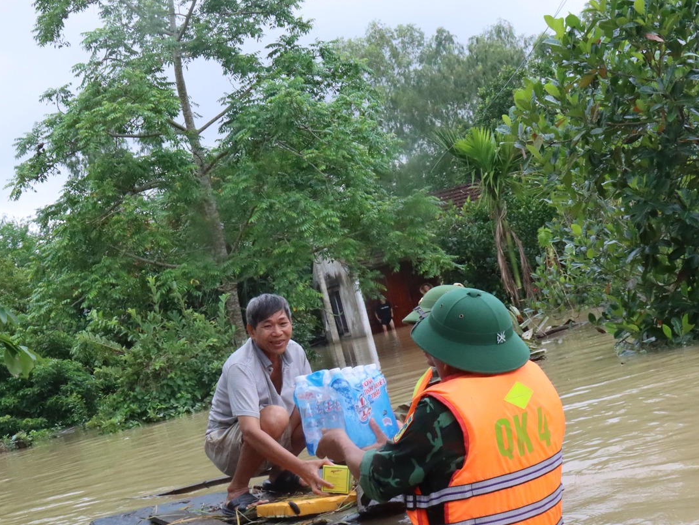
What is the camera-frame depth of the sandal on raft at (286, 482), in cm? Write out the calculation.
Edges: (262, 488), (300, 478)
Real span across the line of sight ≈ 24.4 cm
Span in the image = √((300 − 262)² + (488 − 478)²) = 39 px
Focal length ≈ 970 px
Depth = focal length × real span ÷ span in the image = 970 × 24.4 ÷ 39 = 606.9 cm
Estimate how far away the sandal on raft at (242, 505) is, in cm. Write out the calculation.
Edges: (221, 509), (262, 500)
Real span across the line of sight ≈ 24.2 cm
Span in the image = √((262 − 221)² + (509 − 500)²) = 42 px
Depth = focal length × real span ÷ span in the image = 970 × 24.2 ÷ 42 = 558.9 cm
